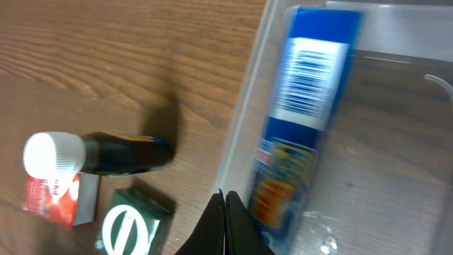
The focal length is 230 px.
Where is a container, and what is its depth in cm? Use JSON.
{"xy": [376, 212], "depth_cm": 16.5}
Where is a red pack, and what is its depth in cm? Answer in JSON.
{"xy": [60, 197], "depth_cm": 24.7}
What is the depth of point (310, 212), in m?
0.18
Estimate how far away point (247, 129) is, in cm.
20.7
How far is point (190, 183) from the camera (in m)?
0.22
